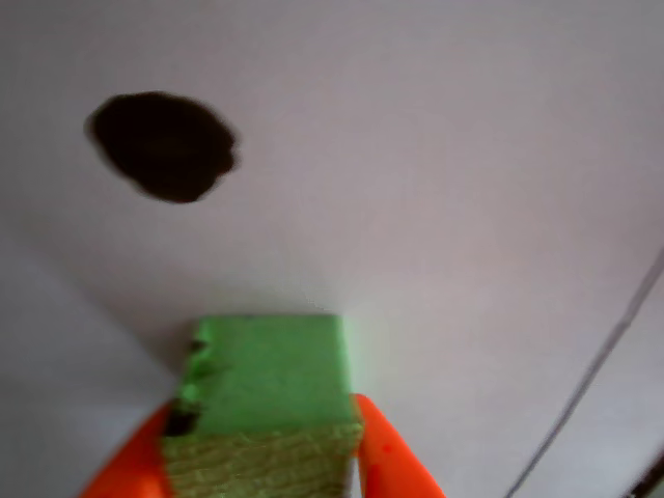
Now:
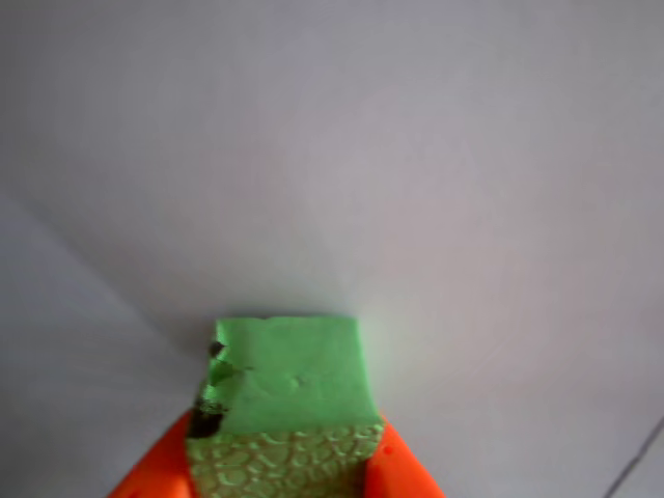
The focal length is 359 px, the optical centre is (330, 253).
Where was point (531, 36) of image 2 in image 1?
out of view
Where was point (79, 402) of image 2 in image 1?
out of view
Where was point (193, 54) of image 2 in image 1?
out of view
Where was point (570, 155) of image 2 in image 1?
out of view
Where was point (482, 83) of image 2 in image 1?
out of view
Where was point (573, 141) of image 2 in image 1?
out of view
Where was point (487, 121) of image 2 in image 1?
out of view
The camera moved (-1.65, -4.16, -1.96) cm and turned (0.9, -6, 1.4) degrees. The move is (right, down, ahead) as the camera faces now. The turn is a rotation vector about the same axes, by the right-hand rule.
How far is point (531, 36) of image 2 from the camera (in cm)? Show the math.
Match in image 1: out of view, so can't triangulate
Depth by eye ≈ 8.0 cm
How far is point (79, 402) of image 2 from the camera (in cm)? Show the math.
Match in image 1: out of view, so can't triangulate
Depth by eye ≈ 11.3 cm
